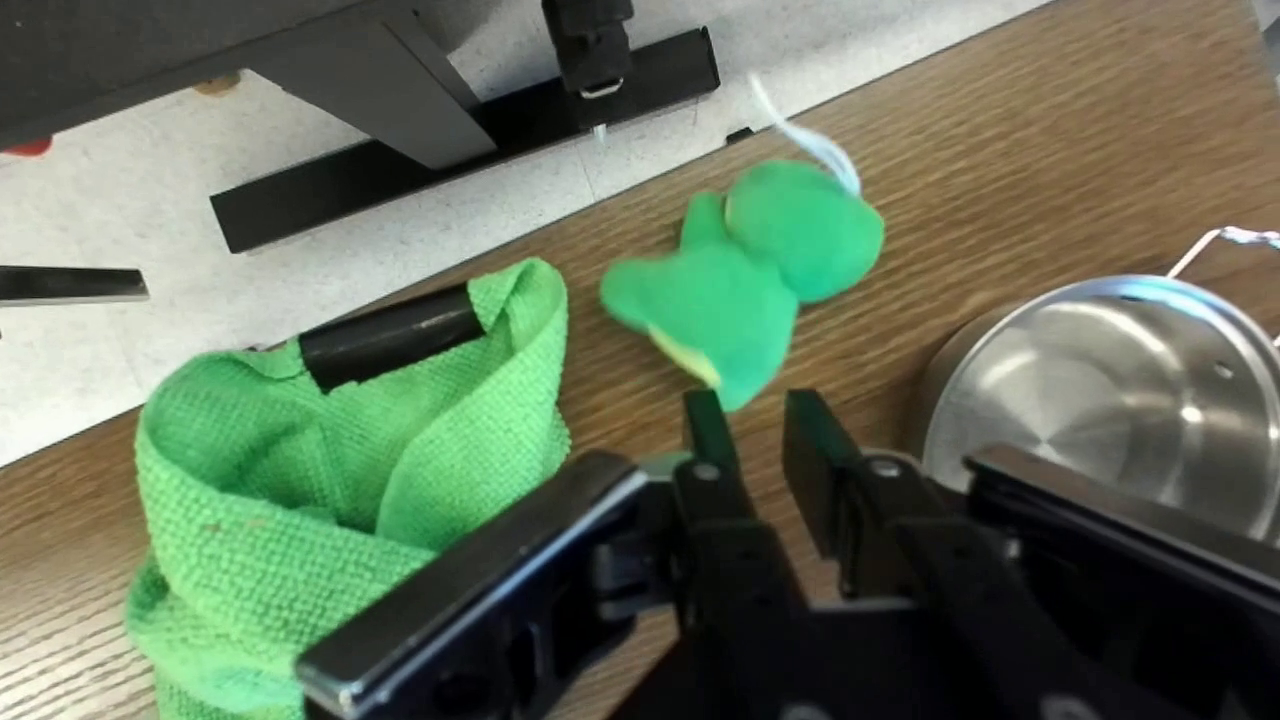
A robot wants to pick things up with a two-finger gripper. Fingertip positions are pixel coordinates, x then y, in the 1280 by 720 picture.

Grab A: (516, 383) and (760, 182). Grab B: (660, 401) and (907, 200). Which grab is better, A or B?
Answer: B

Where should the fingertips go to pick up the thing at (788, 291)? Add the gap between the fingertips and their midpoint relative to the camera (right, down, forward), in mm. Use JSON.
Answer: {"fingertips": [[645, 385], [895, 187]], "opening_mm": 89, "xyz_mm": [36, -21, 206]}

